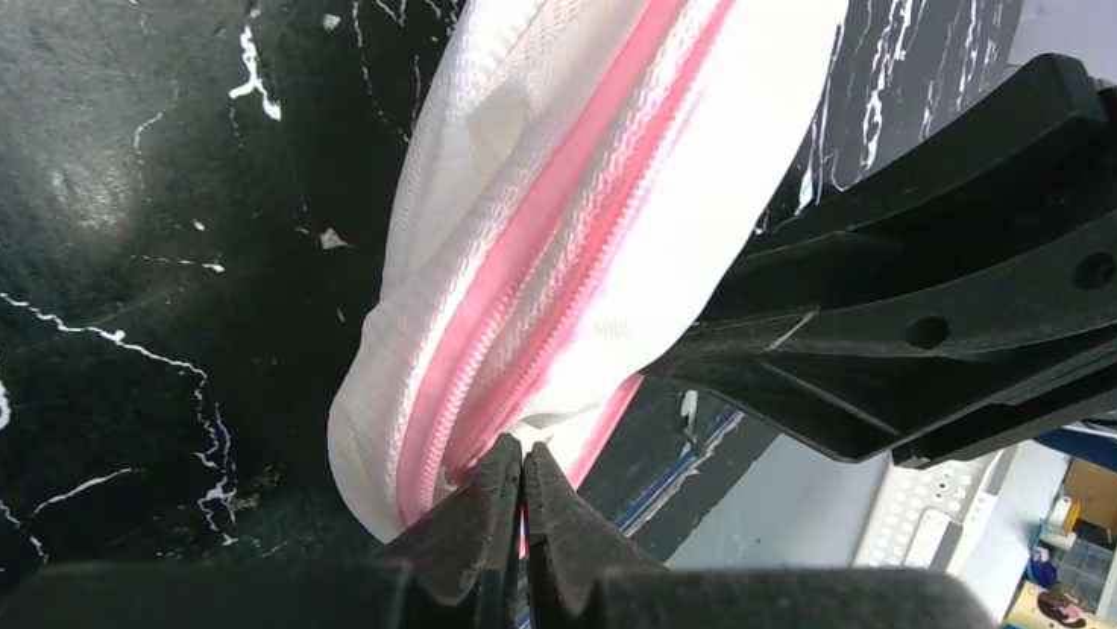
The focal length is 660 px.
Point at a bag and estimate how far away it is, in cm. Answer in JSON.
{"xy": [619, 110], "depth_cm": 10.9}
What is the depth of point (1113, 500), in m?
2.779
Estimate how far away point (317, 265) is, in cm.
14.3
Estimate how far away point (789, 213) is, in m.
0.311
